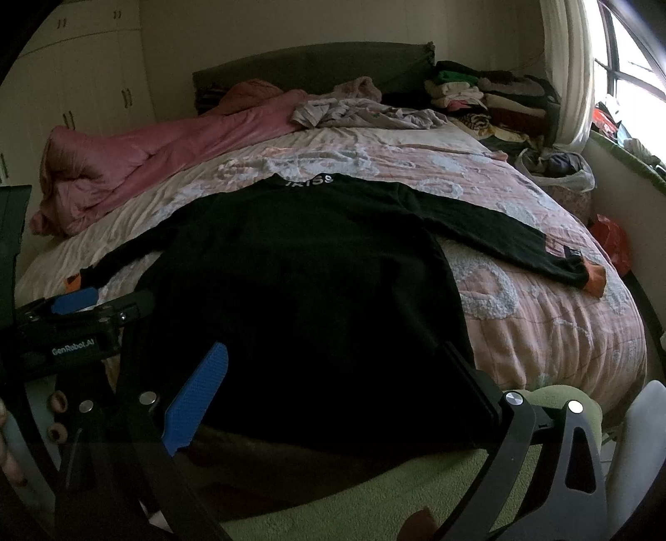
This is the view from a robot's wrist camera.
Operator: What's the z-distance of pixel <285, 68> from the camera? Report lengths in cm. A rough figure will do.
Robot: Pixel <285, 68> has a depth from the camera of 157 cm.
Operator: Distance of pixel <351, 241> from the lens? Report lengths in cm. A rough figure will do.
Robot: Pixel <351, 241> is at a depth of 33 cm.
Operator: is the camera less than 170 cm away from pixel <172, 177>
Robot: yes
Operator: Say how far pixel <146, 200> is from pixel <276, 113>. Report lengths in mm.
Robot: The Euclidean distance from pixel <146, 200> to pixel <276, 113> measures 712 mm.
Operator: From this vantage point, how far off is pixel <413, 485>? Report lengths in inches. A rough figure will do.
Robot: The estimated depth of pixel <413, 485> from the camera is 5 in.
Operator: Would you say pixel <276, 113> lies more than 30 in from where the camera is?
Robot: yes
